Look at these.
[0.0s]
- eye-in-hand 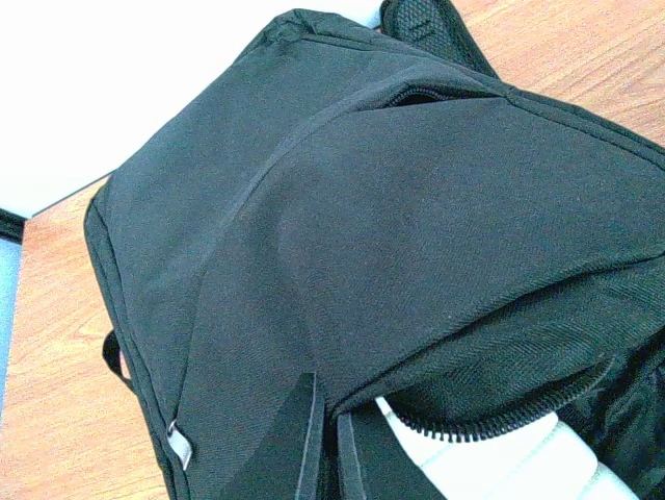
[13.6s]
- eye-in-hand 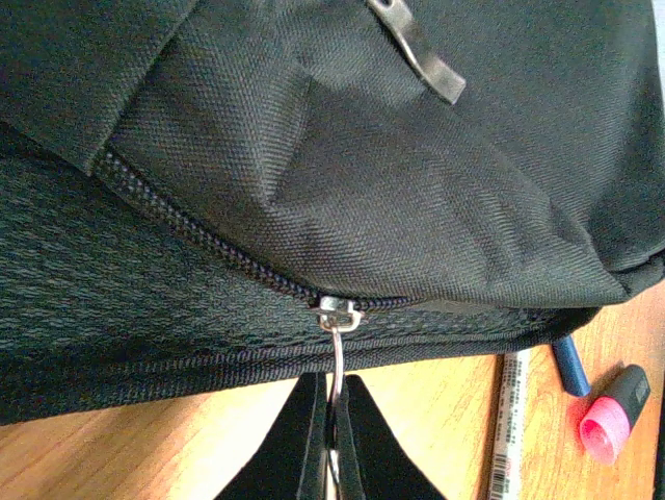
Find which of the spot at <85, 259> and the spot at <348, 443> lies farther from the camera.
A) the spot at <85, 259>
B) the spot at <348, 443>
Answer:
A
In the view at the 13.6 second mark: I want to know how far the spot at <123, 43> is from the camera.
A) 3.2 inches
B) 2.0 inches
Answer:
A
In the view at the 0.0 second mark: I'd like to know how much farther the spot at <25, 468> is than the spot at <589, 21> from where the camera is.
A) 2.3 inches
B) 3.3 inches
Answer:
A
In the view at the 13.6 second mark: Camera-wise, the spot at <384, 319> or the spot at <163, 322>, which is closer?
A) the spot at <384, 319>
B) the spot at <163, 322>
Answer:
B
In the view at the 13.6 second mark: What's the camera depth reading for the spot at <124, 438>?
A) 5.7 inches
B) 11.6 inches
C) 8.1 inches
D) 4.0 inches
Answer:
D
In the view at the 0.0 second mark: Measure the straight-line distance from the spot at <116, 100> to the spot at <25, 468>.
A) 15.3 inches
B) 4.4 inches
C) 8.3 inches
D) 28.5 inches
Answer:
A
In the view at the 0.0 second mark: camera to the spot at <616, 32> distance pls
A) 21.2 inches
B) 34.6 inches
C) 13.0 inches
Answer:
C
